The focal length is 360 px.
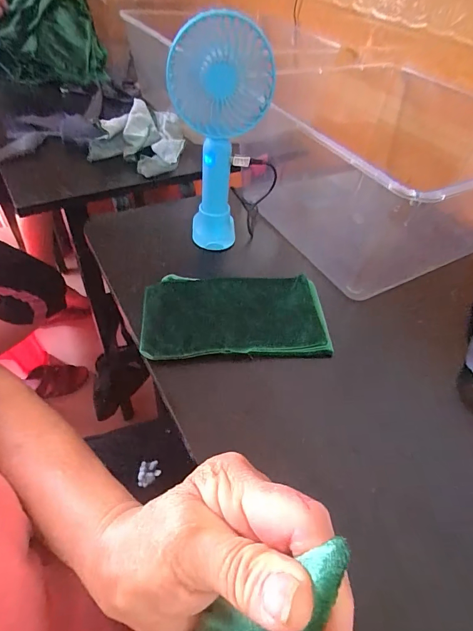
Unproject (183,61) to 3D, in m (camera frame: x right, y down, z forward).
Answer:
(-0.051, -0.243, 0.346)

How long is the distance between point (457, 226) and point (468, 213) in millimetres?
21

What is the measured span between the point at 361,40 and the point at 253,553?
741 mm

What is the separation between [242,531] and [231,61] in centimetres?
38.0

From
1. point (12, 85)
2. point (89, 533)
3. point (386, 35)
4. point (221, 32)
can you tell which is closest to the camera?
point (89, 533)

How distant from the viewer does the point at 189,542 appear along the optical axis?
0.145 metres

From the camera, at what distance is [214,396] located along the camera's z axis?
35.0cm

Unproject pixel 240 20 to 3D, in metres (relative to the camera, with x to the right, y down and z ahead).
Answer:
(0.003, -0.247, 0.304)

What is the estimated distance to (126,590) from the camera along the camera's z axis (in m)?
0.152

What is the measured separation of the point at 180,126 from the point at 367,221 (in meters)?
0.342

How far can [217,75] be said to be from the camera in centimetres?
35.1

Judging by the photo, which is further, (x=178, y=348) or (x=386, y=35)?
(x=386, y=35)

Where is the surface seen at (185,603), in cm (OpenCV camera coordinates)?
(-2.1, 11.9, 14.7)

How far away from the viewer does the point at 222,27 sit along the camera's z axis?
1.012 feet

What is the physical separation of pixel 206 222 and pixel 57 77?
61.6 cm

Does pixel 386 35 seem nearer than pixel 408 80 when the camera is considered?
No

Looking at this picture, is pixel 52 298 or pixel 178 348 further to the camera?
pixel 52 298

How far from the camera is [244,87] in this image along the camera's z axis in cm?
36.0

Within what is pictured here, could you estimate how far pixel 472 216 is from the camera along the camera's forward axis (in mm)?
474

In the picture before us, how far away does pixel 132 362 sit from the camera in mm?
948

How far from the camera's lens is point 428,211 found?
49.2cm

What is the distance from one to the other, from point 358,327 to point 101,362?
2.193 ft

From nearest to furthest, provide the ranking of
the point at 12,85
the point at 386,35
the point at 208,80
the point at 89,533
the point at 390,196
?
1. the point at 89,533
2. the point at 208,80
3. the point at 390,196
4. the point at 386,35
5. the point at 12,85
